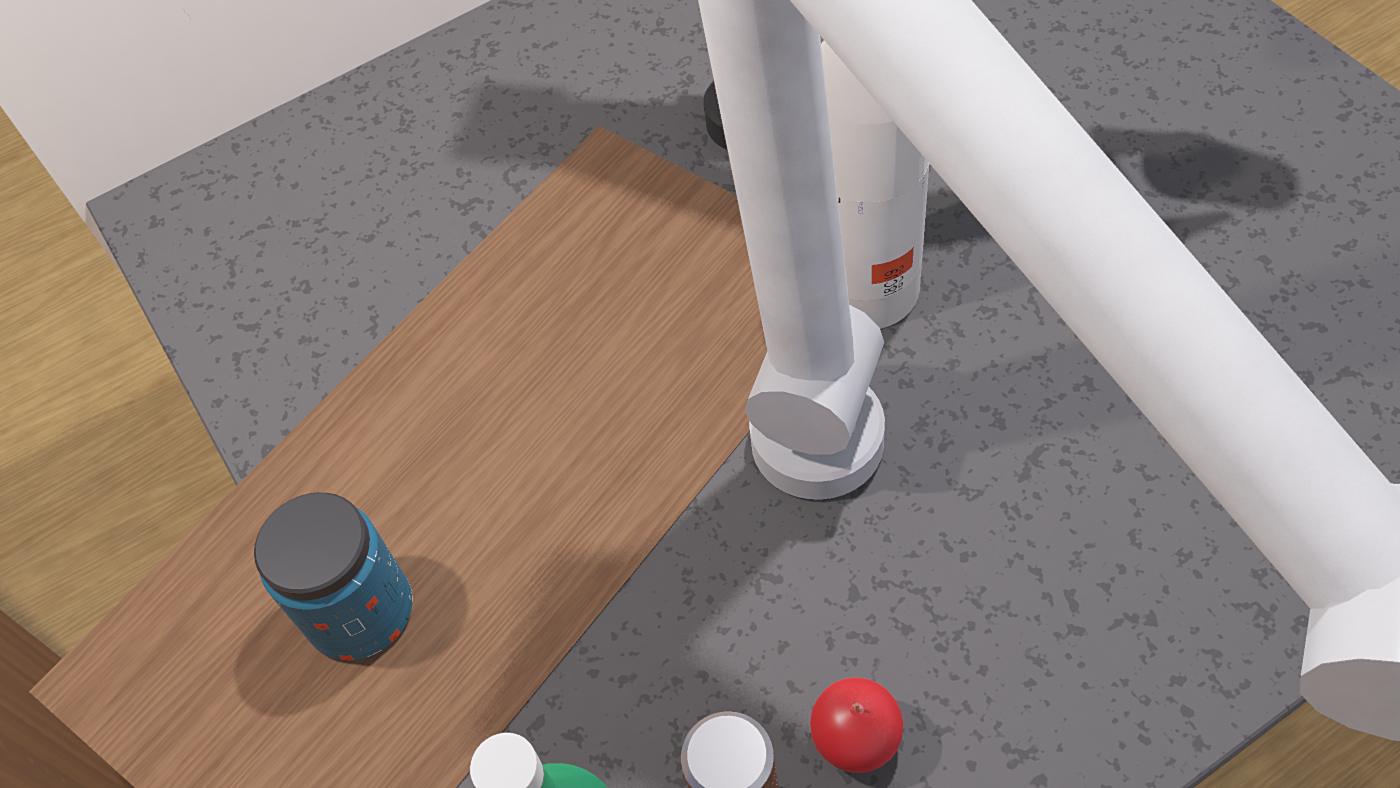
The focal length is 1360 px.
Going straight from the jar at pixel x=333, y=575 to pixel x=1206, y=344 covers 57 centimeters.
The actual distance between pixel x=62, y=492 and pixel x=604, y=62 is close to 132 centimeters.
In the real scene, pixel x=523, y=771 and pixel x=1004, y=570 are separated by 47 centimeters, point to point.
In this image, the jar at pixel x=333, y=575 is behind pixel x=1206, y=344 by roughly 33 centimeters.
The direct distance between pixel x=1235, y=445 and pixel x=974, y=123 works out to 17 centimeters.
